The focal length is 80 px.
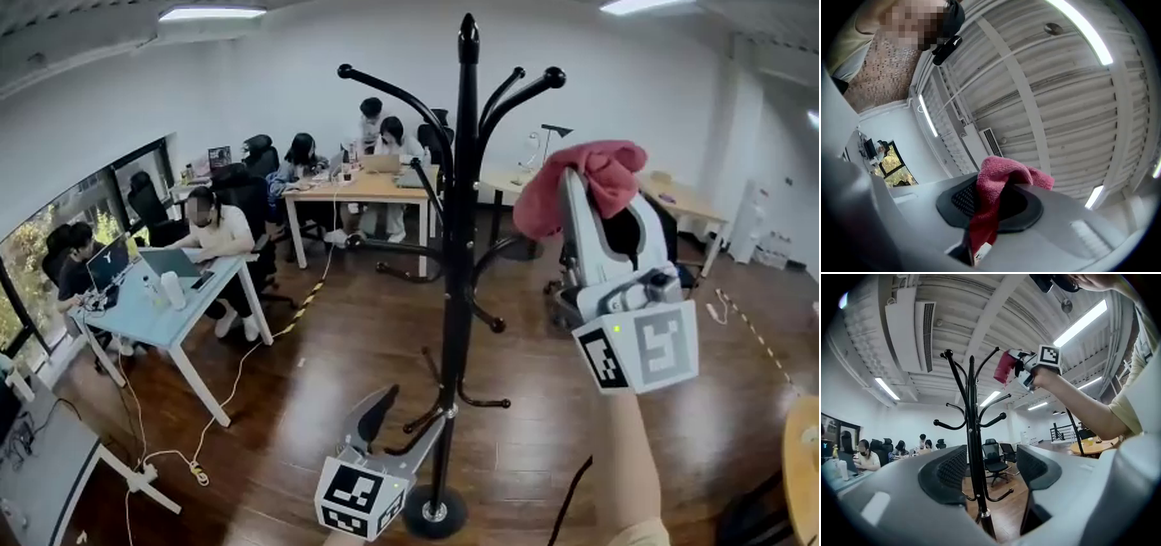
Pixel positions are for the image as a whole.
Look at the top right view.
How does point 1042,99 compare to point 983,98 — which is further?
point 983,98

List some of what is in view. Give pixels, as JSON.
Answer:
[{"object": "cloth", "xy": [991, 196]}, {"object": "ribbed ceiling", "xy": [1070, 106]}]

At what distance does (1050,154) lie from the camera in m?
1.259

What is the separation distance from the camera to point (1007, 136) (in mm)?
1536

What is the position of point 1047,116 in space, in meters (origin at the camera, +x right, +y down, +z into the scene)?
(0.874, -0.282, 1.089)

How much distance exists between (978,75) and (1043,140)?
129.6 cm

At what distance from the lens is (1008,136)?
153.0 centimetres

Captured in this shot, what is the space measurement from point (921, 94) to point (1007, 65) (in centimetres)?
209.2

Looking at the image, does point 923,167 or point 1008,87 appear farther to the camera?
point 923,167

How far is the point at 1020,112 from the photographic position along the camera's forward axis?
4.146 ft

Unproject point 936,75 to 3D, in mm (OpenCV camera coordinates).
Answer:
(-1343, -1427, 1467)

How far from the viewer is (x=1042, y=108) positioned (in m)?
1.081

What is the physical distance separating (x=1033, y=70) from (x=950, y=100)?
1504 millimetres

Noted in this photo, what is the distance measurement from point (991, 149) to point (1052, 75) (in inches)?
61.97

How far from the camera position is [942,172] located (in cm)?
268.2

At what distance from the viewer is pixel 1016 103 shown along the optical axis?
1.237 m

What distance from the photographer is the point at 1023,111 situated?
1.233m

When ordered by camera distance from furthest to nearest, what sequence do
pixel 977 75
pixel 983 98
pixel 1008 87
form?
1. pixel 983 98
2. pixel 1008 87
3. pixel 977 75
